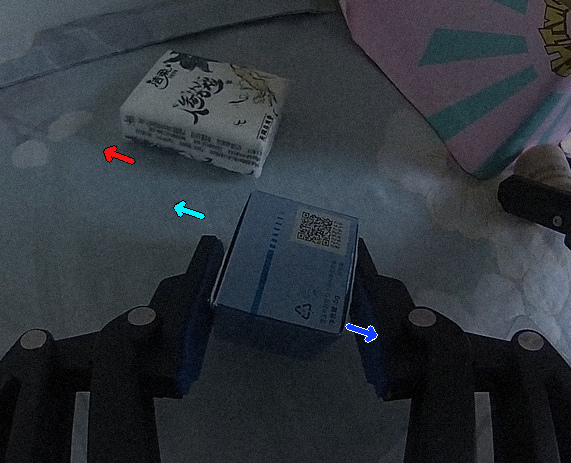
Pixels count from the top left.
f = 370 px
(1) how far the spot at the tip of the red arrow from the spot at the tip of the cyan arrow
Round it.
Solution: About 0.05 metres
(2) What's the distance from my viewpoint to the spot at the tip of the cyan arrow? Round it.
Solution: About 0.15 metres
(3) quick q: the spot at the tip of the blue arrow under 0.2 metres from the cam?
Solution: Yep
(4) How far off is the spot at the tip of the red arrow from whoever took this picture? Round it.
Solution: About 0.16 metres
